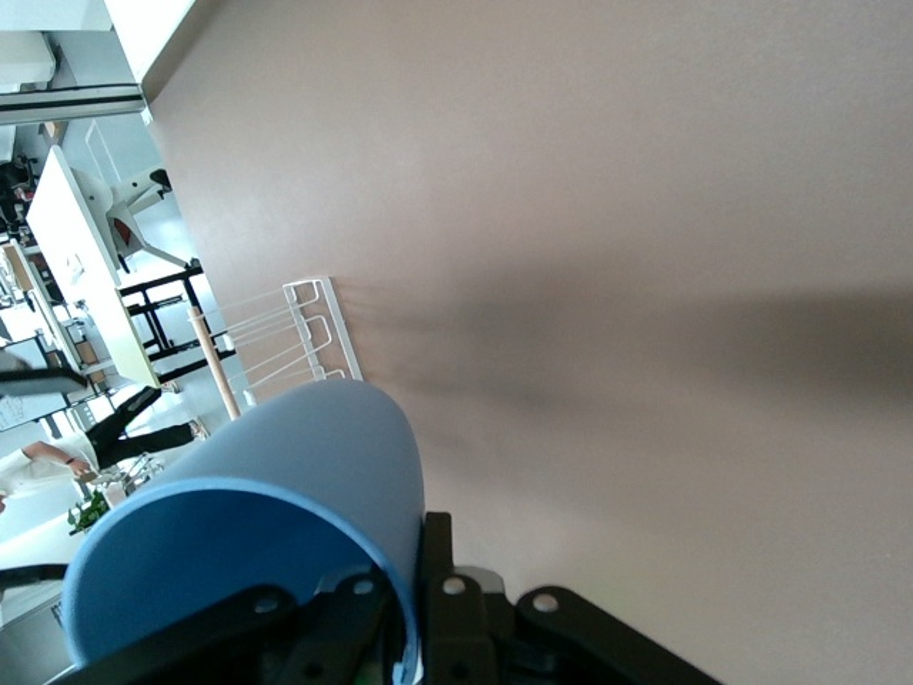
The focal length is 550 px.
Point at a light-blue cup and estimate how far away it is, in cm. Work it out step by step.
Pixel: (303, 493)
Opposite edges: (106, 516), (419, 534)
Size in pixels = sqrt((419 - 106)^2 + (534 - 516)^2) = 314 px
Physical size ≈ 6.8 cm
Depth = focal length * physical size / size in pixels = 550 * 6.8 / 314 = 11.9 cm
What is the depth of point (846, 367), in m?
0.343
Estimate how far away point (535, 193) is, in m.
0.469
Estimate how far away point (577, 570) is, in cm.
61.9
